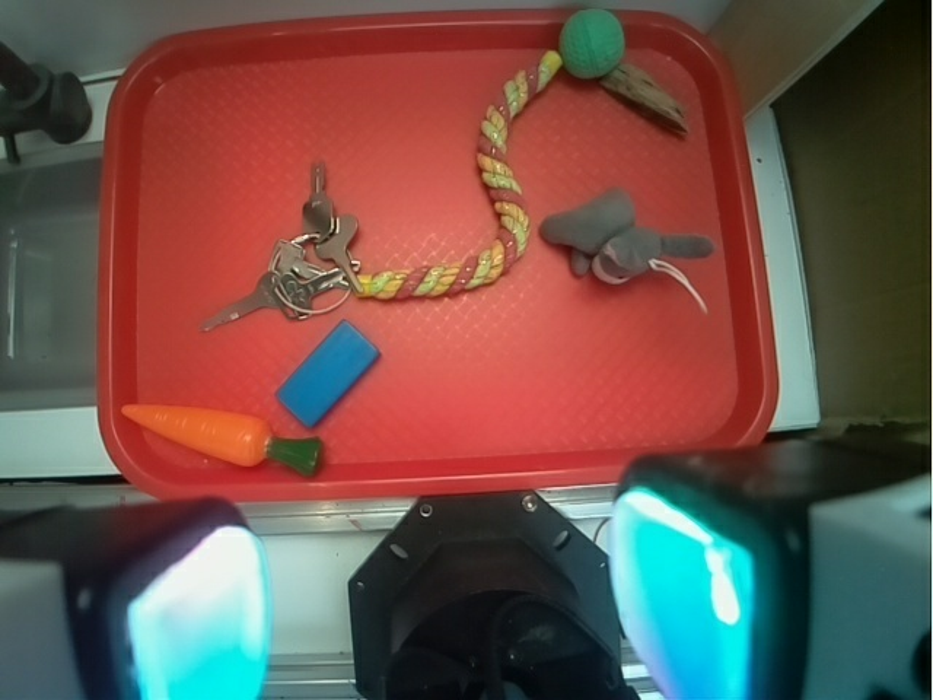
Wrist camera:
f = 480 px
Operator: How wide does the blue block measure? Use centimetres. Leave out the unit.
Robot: 2.9
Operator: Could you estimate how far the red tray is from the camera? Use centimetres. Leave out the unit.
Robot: 25.8
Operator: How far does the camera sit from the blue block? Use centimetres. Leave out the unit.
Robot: 27.1
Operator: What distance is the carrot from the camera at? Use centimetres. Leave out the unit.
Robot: 26.4
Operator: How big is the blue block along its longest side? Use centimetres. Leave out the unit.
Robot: 5.9
